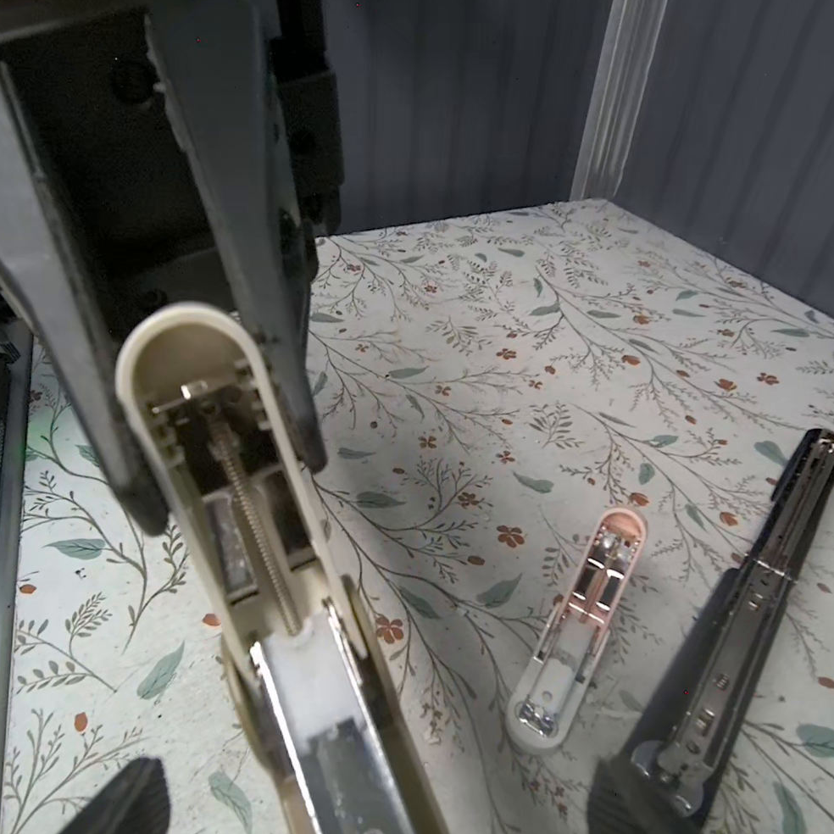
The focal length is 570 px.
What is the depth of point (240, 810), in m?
0.23
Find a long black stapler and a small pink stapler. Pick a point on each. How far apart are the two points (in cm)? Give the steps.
Long black stapler: at (734, 619), depth ≈ 27.2 cm
Small pink stapler: at (575, 628), depth ≈ 27.2 cm
Offset in the image plane ≈ 7.7 cm
Depth offset = 27.2 − 27.2 = 0.0 cm
Straight-line distance = √(offset in the image plane² + depth offset²) = √(7.7² + 0.0²) = 7.7 cm
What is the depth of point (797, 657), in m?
0.29
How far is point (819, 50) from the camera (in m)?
0.55
